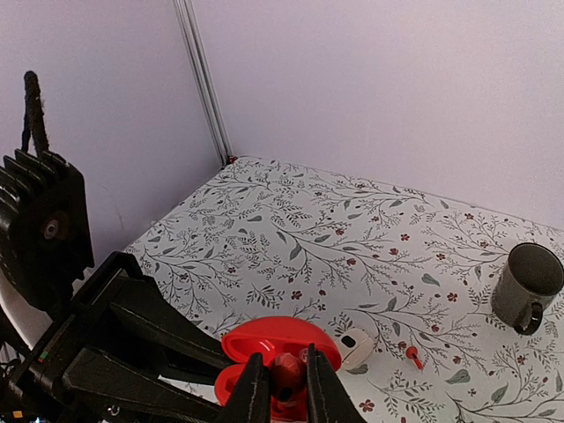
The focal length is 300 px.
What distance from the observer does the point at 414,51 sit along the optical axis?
16.62 inches

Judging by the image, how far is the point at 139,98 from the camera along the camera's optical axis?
61.0 centimetres

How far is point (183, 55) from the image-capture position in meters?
0.669

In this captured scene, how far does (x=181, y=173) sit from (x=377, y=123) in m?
0.511

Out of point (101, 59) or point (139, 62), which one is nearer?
point (101, 59)

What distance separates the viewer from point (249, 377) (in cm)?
7.3

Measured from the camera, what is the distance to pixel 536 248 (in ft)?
1.009

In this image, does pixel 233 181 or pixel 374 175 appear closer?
pixel 374 175

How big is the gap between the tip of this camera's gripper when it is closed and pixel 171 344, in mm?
57

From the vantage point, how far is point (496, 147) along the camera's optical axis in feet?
1.392

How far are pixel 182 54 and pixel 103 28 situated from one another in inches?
8.89

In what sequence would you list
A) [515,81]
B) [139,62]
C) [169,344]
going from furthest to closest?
1. [139,62]
2. [515,81]
3. [169,344]

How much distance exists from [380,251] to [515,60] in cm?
38.7

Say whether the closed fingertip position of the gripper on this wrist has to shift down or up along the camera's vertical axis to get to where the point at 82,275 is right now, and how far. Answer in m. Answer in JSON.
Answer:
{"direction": "up", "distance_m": 0.026}

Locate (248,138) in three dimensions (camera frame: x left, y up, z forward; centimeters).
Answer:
(9.3, 18.9, 79.0)

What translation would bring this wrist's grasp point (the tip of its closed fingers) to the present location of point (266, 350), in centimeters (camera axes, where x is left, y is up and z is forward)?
(0.7, -0.1, 1.2)

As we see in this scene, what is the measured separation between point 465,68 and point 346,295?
0.408 m

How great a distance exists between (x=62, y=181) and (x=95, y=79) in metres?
0.603

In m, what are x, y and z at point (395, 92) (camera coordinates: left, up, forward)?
(-0.203, 0.212, 0.489)

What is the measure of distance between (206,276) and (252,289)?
0.093 m

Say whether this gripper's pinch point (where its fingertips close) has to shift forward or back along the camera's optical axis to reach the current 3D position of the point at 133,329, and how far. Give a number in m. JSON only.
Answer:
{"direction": "forward", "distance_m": 0.028}

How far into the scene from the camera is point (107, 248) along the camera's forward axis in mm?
632

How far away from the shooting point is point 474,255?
0.426m

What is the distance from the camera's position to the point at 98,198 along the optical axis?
58.9 cm

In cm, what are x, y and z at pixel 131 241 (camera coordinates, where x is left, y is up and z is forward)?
(37.9, -8.0, 68.8)

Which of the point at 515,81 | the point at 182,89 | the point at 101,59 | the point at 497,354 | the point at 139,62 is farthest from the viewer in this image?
the point at 182,89

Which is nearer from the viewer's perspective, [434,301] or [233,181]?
[434,301]
